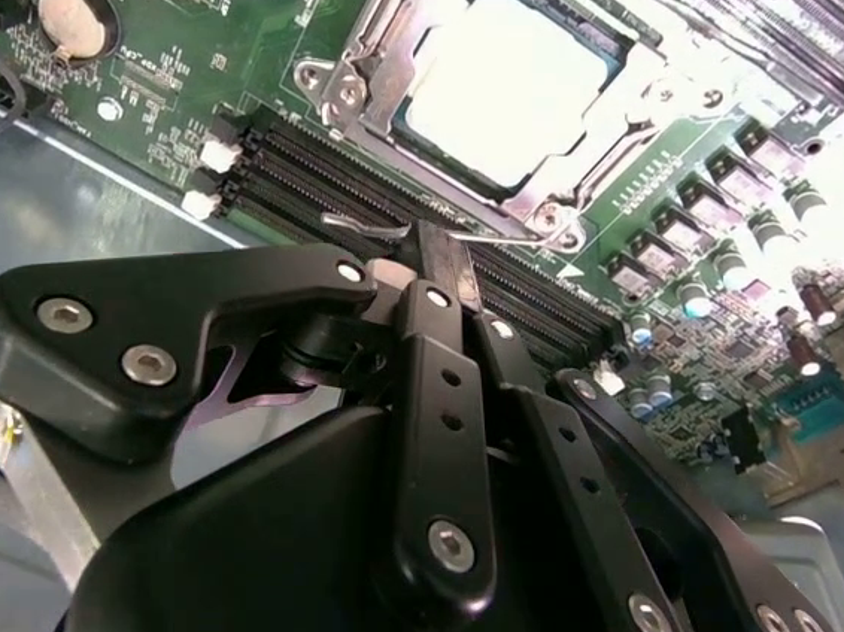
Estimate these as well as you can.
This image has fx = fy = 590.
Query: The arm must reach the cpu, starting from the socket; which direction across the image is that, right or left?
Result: Right.
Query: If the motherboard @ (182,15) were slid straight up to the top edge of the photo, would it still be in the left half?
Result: Yes.
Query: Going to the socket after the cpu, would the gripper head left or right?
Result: Left.
